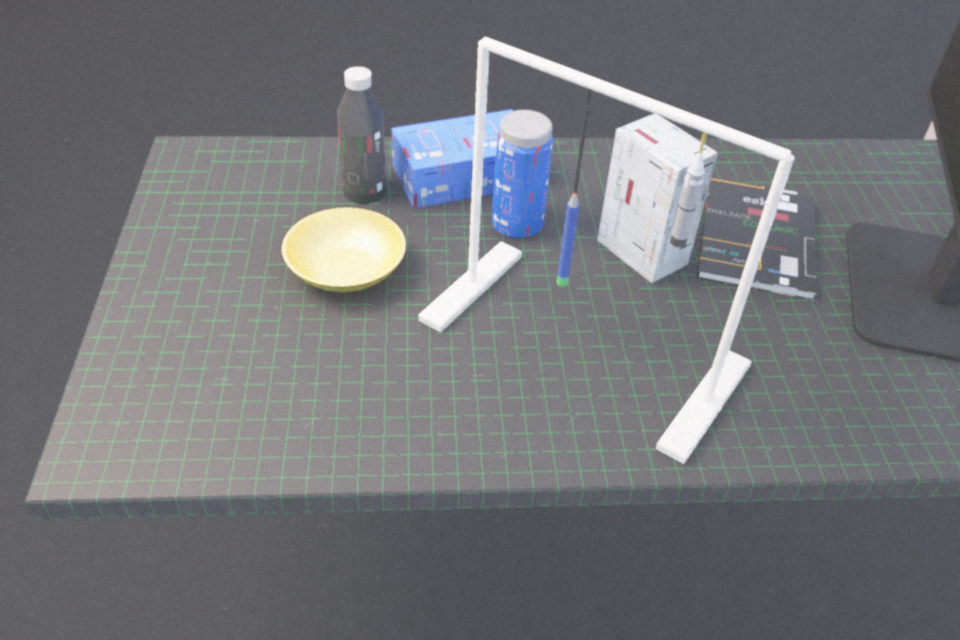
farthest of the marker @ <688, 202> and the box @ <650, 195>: box
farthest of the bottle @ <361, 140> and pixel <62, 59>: pixel <62, 59>
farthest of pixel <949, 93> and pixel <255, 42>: pixel <255, 42>
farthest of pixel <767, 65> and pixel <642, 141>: pixel <767, 65>
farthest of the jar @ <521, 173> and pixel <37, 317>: pixel <37, 317>
